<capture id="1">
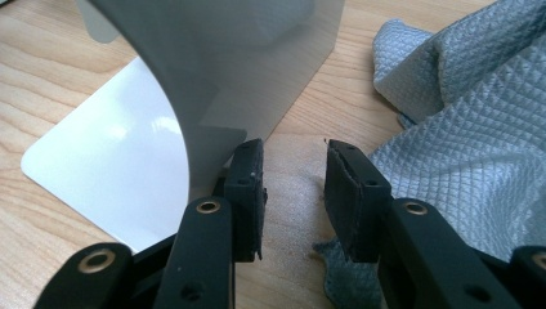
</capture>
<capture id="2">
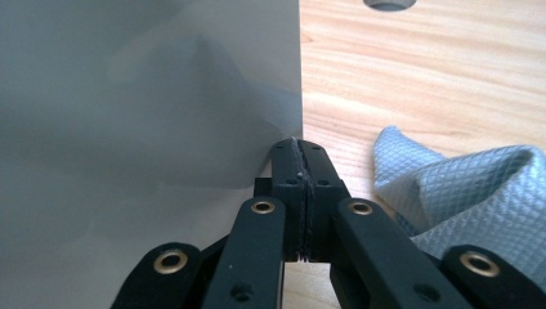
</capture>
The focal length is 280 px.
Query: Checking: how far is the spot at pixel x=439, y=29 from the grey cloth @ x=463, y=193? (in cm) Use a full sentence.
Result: The distance from the spot at pixel x=439, y=29 to the grey cloth @ x=463, y=193 is 19.1 centimetres.
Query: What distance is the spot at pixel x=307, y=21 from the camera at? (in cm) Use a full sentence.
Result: Along the camera's viewing axis, the spot at pixel x=307, y=21 is 26.7 centimetres out.
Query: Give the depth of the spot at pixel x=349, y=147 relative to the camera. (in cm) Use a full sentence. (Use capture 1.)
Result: The camera sees the spot at pixel x=349, y=147 at a depth of 9.1 centimetres.
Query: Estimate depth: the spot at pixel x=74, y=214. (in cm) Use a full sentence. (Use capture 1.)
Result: The distance from the camera to the spot at pixel x=74, y=214 comes out to 10.8 centimetres.
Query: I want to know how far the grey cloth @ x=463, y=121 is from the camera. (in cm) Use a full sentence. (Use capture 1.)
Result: Measured from the camera, the grey cloth @ x=463, y=121 is 9.0 centimetres away.
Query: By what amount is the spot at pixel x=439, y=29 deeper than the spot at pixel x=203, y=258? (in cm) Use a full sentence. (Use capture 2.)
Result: From the viewpoint, the spot at pixel x=439, y=29 is farther than the spot at pixel x=203, y=258 by approximately 17.4 centimetres.
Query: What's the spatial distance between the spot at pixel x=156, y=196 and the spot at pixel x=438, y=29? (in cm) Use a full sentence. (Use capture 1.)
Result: distance from the spot at pixel x=156, y=196 to the spot at pixel x=438, y=29 is roughly 17.8 centimetres
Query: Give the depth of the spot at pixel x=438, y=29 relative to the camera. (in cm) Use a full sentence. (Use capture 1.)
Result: The camera is separated from the spot at pixel x=438, y=29 by 16.4 centimetres.
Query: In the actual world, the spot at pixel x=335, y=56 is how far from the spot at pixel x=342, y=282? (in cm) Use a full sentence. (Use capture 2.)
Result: distance from the spot at pixel x=335, y=56 to the spot at pixel x=342, y=282 is roughly 19.9 centimetres
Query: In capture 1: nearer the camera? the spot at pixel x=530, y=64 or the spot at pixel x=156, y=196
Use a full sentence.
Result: From the camera's viewpoint, the closer of the spot at pixel x=530, y=64 and the spot at pixel x=156, y=196 is the spot at pixel x=530, y=64.
